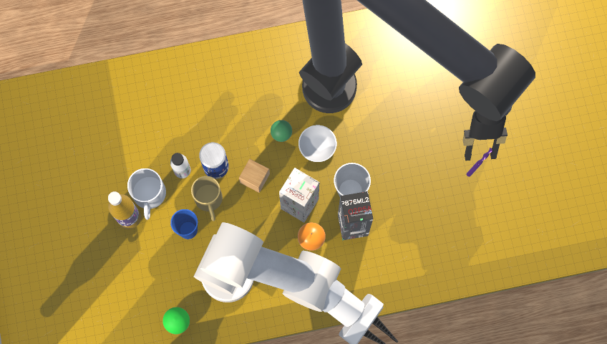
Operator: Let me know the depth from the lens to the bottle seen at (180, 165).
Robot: Approx. 278 cm.
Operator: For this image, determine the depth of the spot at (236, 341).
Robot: Approx. 277 cm.
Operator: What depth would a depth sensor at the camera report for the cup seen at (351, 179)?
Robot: Approx. 287 cm.
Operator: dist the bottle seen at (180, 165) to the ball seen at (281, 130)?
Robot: Approx. 28 cm.
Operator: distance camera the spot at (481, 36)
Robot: Approx. 297 cm.
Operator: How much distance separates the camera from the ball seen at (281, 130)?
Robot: Approx. 285 cm.
